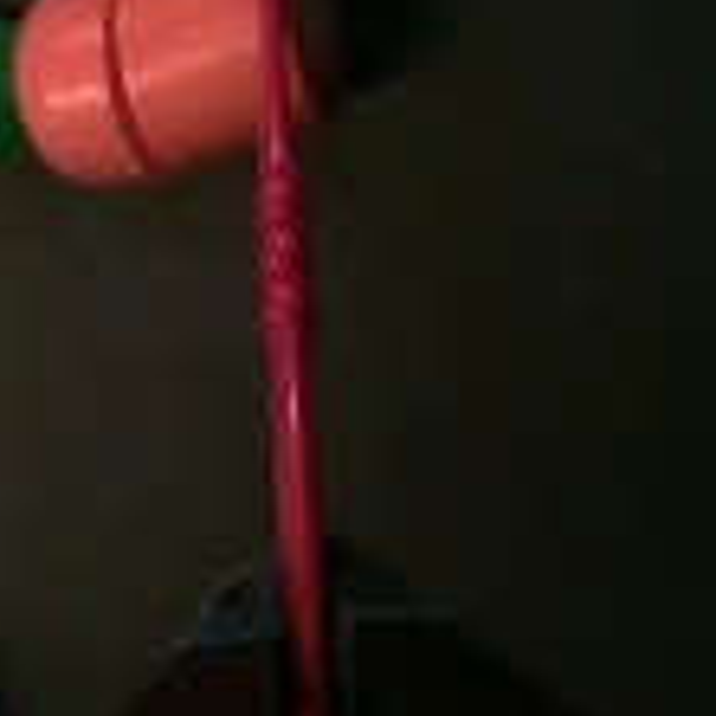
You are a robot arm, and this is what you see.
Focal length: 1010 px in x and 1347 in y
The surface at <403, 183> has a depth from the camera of 231 millimetres.
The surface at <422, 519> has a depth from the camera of 249 millimetres.
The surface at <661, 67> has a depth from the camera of 205 millimetres.
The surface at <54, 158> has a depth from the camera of 225 millimetres.
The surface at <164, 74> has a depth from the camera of 210 millimetres.
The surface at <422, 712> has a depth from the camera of 94 millimetres.
